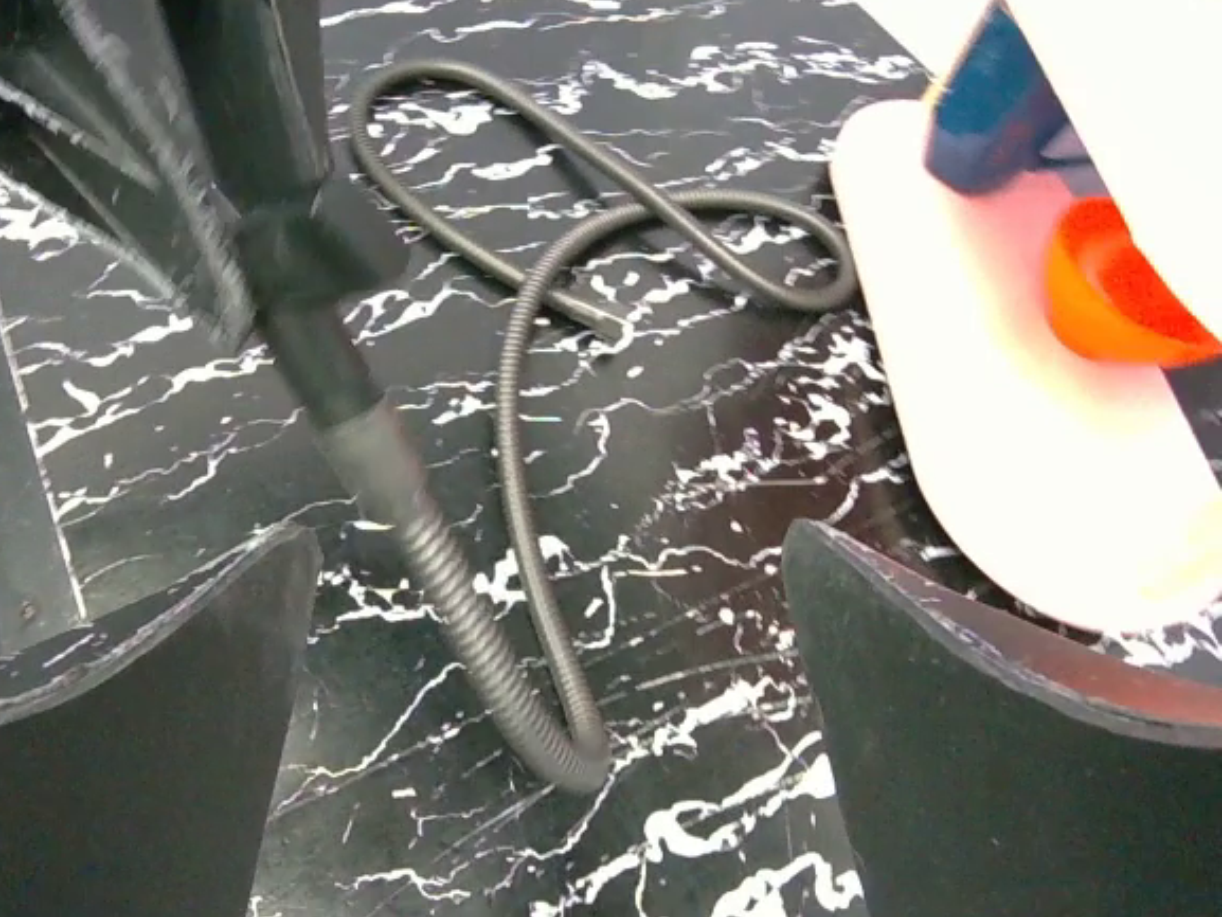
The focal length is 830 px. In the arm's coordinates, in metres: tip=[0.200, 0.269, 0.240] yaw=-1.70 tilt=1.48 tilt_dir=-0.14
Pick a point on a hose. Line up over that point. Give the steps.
Hose: pixel (371, 458)
Where the gripper would land: (453, 791)
Error right in the image ≈ -0.036 m
Error up in the image ≈ 0.042 m
Image right, in the arm's axes = (cos(yaw), sin(yaw)) = (cos(-1.70), sin(-1.70)) = (-0.129, -0.992)
Image up, in the arm's axes = (-sin(yaw), cos(yaw)) = (0.992, -0.129)
Move = error right × image right + error up × image up = -0.036 × (-0.129, -0.992) + 0.042 × (0.992, -0.129) = (0.046, 0.030) m
Goal = tip + move = (0.200, 0.269) + (0.046, 0.030) = (0.246, 0.299) m
Length of the move = √(0.046² + 0.030²) = 0.055 m
Lined up before the move (within 0.02 m)? 0.055 ≥ 0.02, so no
